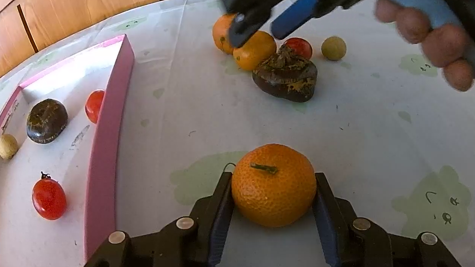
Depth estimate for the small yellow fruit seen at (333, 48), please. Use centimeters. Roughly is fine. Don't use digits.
Twenty-one centimetres.
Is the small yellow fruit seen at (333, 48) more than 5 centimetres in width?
No.
